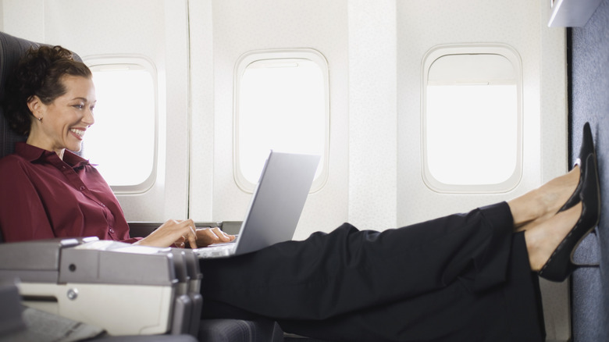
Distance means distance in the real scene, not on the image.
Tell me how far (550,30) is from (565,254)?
5.33ft

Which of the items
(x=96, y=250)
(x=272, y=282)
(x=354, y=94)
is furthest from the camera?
(x=354, y=94)

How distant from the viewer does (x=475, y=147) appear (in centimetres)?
336

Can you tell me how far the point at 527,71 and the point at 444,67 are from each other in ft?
1.55

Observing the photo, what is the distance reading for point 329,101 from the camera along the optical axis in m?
3.40

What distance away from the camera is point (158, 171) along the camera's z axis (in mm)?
3572

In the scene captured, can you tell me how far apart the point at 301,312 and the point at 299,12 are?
7.39 ft

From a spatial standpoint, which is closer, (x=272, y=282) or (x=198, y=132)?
(x=272, y=282)

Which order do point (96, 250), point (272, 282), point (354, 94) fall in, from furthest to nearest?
point (354, 94) → point (272, 282) → point (96, 250)

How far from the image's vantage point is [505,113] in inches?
129

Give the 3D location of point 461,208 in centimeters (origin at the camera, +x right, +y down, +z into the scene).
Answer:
(95, 23, 325)

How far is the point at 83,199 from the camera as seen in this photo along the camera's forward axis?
6.94 ft

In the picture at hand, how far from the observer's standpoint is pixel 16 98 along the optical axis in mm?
1946

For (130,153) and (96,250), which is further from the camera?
(130,153)

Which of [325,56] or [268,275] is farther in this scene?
[325,56]

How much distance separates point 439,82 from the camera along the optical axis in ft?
10.7

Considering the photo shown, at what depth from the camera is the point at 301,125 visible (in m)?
3.53

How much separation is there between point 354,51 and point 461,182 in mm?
1037

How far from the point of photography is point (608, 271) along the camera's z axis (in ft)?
5.82

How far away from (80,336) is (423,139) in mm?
2492

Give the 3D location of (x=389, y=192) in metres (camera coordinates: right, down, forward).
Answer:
(0.50, 0.13, 3.17)

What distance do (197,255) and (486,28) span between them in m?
2.39

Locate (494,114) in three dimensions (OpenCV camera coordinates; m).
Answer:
(1.17, -0.35, 3.30)
